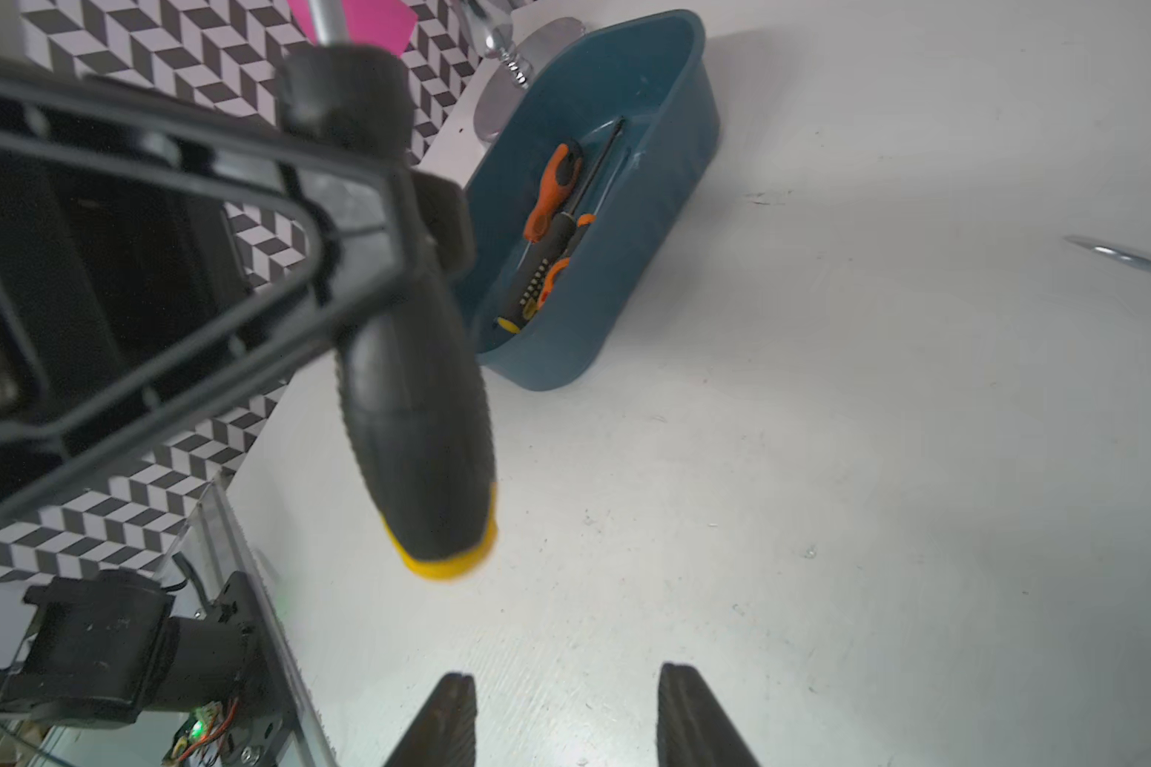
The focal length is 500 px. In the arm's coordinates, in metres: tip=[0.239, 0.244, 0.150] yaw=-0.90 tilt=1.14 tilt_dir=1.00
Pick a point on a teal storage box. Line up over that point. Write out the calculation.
Teal storage box: pixel (628, 73)
Going straight down, the gripper lands at: (753, 718)
Error right in the picture ≈ 0.010 m (as if seen from straight overhead; perspective puts the point's pixel left of the landing spot)
Error up in the picture ≈ 0.373 m
Picture right, in the arm's axes = (cos(yaw), sin(yaw)) = (cos(-0.90), sin(-0.90)) = (0.622, -0.783)
Picture up, in the arm's axes = (-sin(yaw), cos(yaw)) = (0.783, 0.622)
Move = error right × picture right + error up × picture up = 0.010 × (0.622, -0.783) + 0.373 × (0.783, 0.622) = (0.298, 0.224) m
New position = tip + move = (0.239, 0.244) + (0.298, 0.224) = (0.537, 0.468) m
Length of the move = √(0.298² + 0.224²) = 0.373 m
Already lined up (within 0.02 m)? 0.373 ≥ 0.02, so no
